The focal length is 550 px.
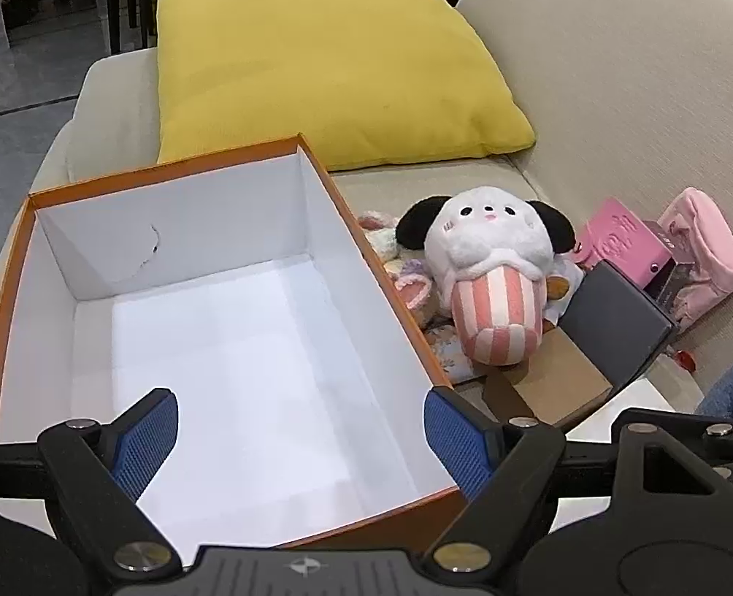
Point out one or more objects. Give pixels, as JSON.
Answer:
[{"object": "orange box", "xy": [6, 307]}]

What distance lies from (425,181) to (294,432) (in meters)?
0.35

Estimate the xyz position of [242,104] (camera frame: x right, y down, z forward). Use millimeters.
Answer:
(-137, -216, 579)

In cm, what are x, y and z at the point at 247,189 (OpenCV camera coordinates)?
(-9.3, -8.5, 42.0)

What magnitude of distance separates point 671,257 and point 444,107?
351 millimetres

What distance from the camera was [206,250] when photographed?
1.445ft

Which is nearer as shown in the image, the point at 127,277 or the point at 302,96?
the point at 127,277

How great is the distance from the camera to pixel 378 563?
0.208ft

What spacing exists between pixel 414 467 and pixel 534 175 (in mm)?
426

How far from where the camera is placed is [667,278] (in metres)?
0.37

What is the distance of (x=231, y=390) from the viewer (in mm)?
369

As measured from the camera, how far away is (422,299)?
35.4cm

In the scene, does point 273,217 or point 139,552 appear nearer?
point 139,552

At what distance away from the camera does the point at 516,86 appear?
65.7cm

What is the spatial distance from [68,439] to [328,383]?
0.960 ft

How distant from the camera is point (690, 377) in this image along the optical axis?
0.41m

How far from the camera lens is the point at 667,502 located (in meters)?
0.07

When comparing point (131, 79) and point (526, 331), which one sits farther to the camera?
point (131, 79)
